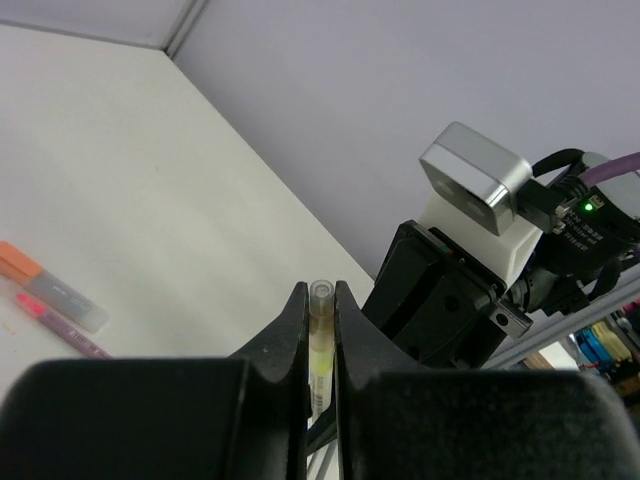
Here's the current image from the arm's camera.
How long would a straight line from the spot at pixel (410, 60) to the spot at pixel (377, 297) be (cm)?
67
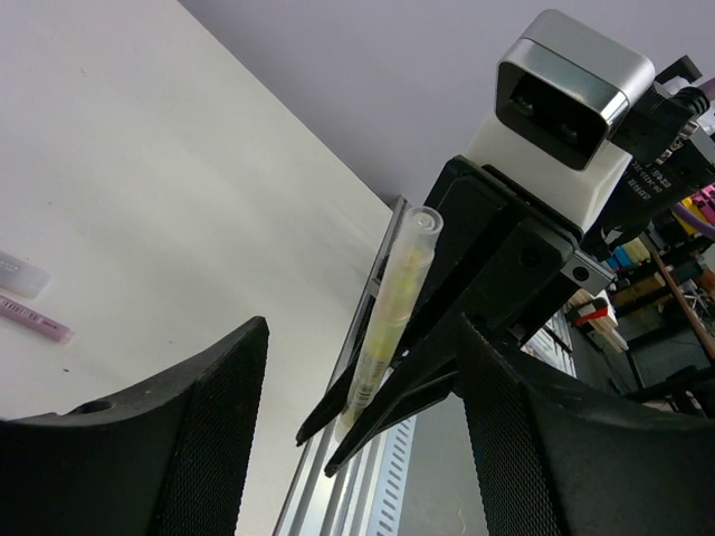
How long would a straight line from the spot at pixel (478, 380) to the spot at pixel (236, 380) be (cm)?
6
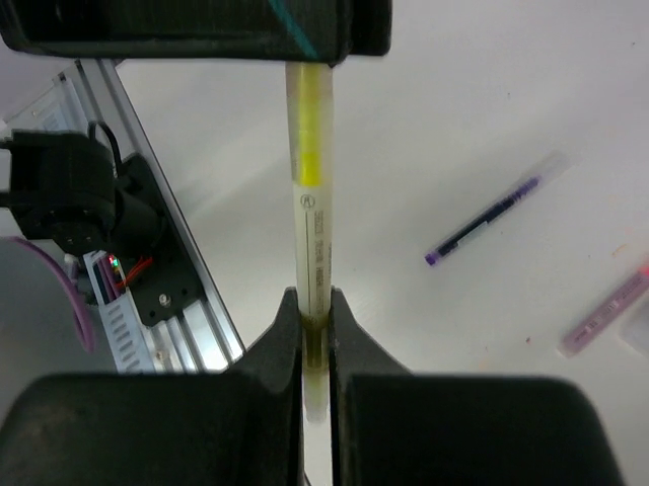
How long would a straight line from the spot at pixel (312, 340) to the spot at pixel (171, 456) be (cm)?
7
